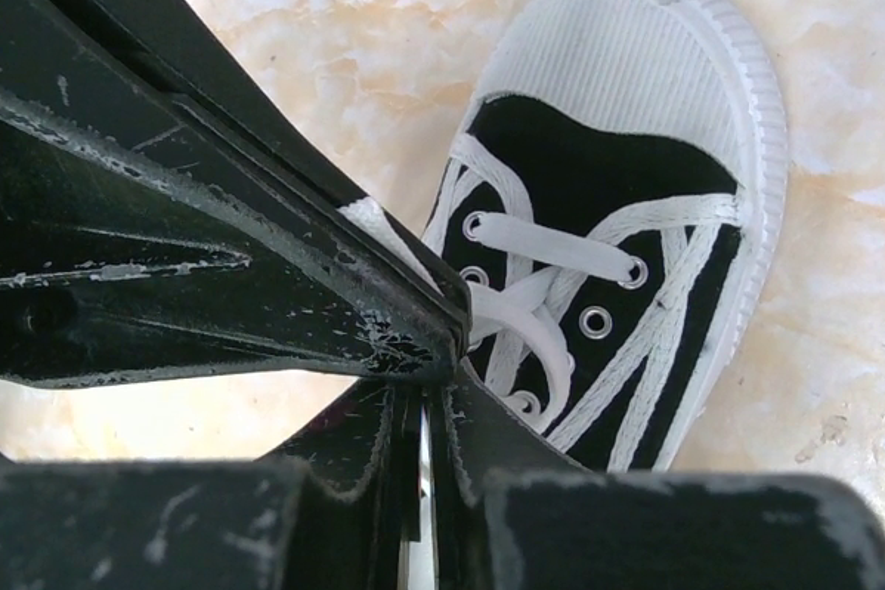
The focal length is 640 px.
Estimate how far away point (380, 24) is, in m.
0.247
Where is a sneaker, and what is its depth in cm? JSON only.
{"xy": [603, 226], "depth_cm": 16.8}
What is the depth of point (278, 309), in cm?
10.4
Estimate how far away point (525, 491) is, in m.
0.033
